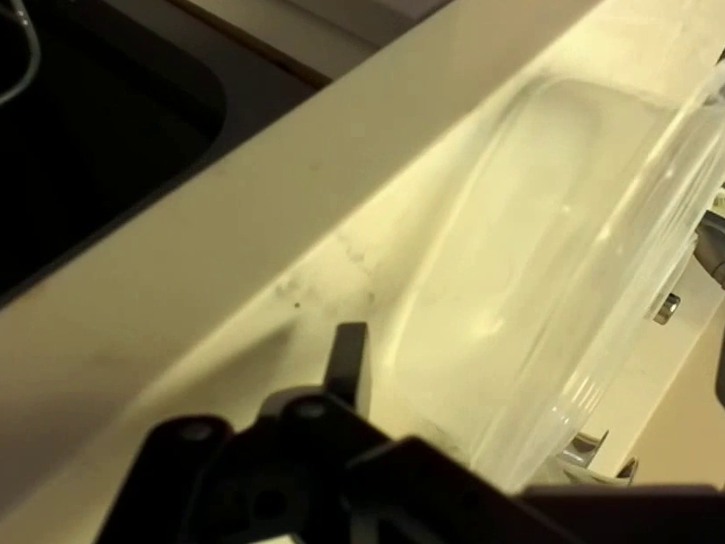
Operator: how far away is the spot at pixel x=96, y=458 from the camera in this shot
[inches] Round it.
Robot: about 5 in
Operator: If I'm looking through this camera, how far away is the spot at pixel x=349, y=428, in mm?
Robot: about 110 mm
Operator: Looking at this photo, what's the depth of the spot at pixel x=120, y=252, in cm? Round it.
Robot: about 15 cm
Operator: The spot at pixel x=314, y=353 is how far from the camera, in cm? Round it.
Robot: about 18 cm
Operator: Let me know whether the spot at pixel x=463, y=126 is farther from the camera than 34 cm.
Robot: no
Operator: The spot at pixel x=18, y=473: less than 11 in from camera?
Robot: yes
